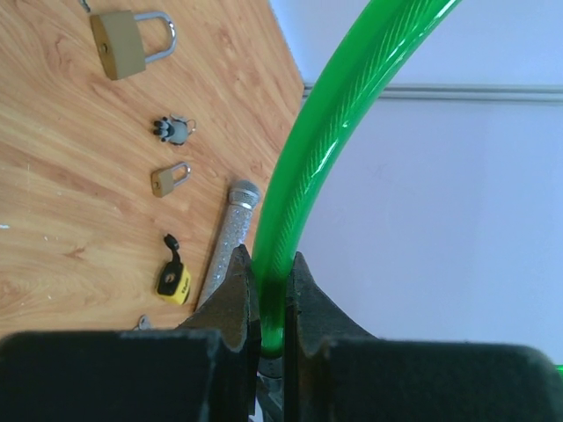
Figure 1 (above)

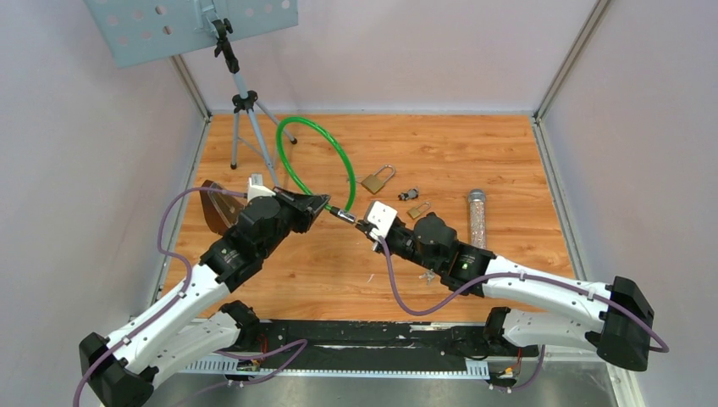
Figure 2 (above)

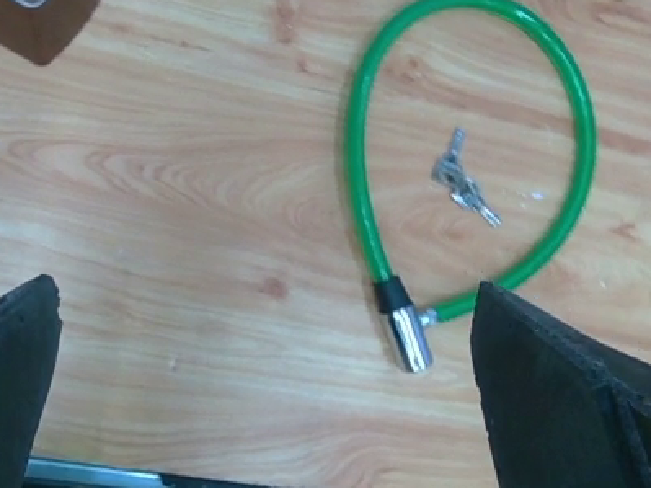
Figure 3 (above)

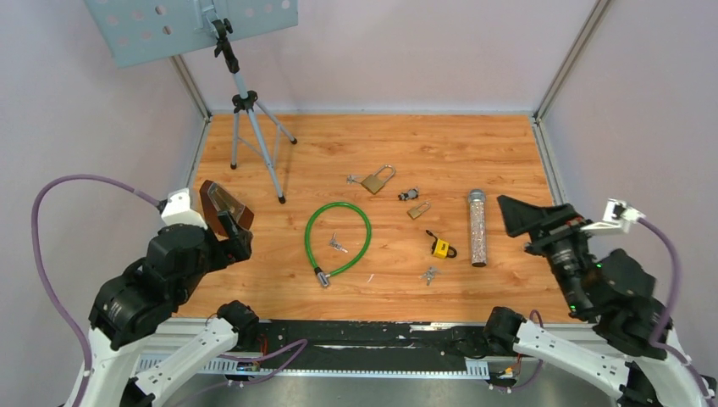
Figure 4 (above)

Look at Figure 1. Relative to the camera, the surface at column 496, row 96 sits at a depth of 83.8cm.
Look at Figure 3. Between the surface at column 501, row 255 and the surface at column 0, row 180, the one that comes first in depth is the surface at column 0, row 180.
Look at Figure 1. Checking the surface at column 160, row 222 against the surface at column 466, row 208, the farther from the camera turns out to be the surface at column 466, row 208.
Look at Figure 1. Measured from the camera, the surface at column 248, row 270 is 11.5cm away.
